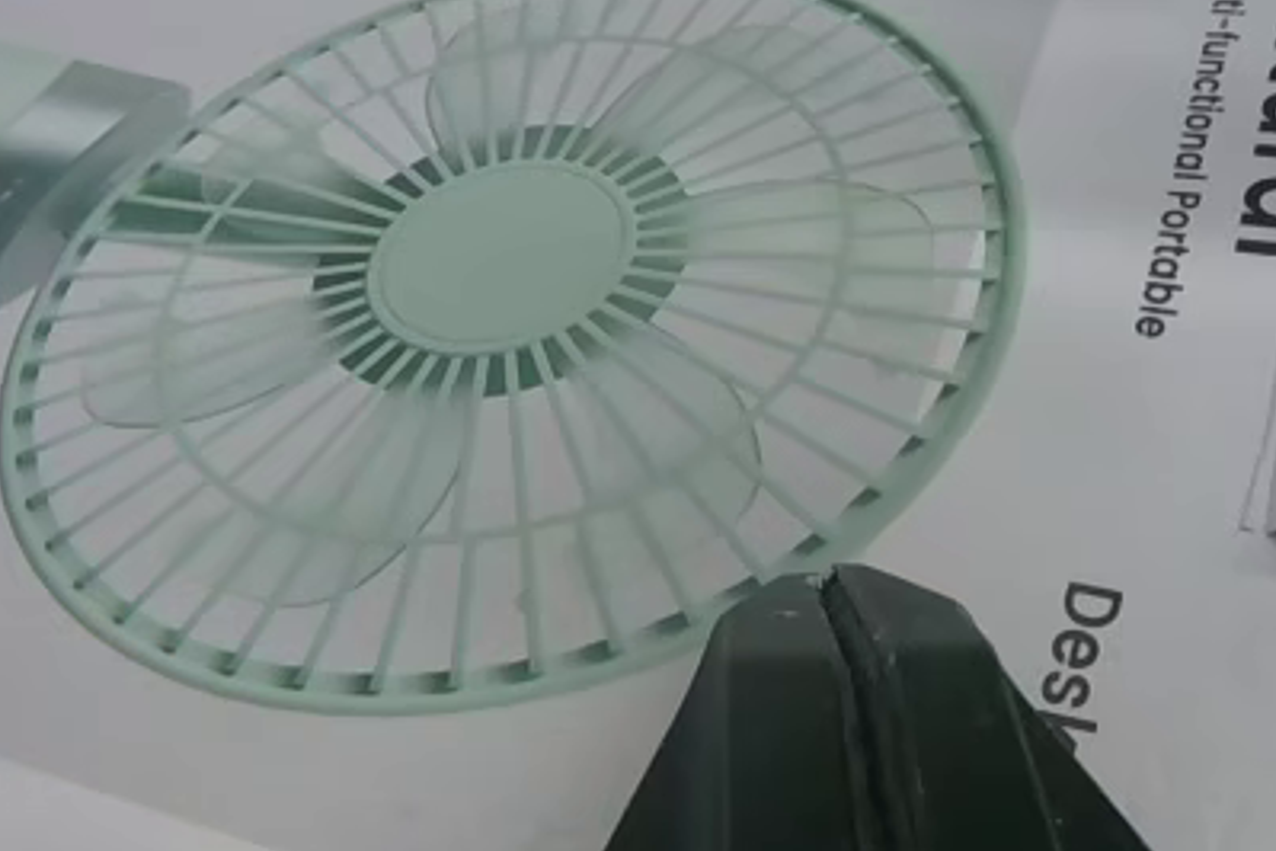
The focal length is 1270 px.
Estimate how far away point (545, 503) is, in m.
0.12
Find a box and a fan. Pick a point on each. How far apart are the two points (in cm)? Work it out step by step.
Box: pixel (270, 475), depth ≈ 13.0 cm
Fan: pixel (561, 305), depth ≈ 13.7 cm
Offset in the image plane ≈ 3.4 cm
Depth offset = 13.7 − 13.0 = 0.7 cm
Total distance = √(offset in the image plane² + depth offset²) = √(3.4² + 0.7²) = 3.5 cm
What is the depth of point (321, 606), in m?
0.12
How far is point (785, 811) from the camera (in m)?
0.07
